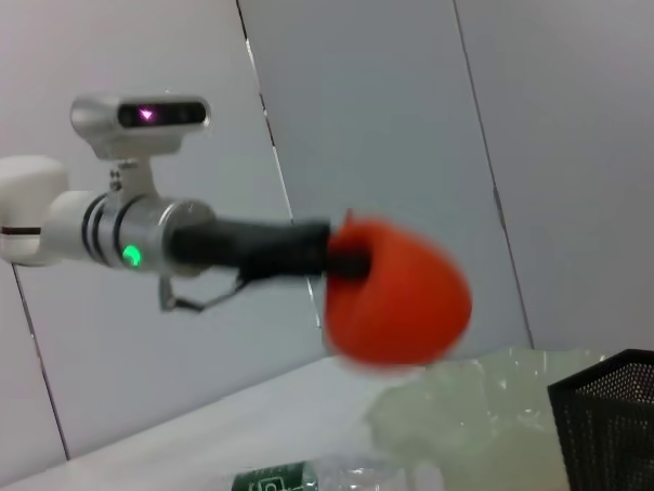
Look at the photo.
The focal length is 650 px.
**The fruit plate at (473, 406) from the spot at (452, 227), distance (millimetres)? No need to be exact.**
240 mm

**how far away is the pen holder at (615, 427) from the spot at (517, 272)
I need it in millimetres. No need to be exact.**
399 mm

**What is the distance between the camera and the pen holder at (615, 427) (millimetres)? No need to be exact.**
334 mm

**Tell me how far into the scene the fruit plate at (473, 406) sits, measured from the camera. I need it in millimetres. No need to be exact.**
615 mm

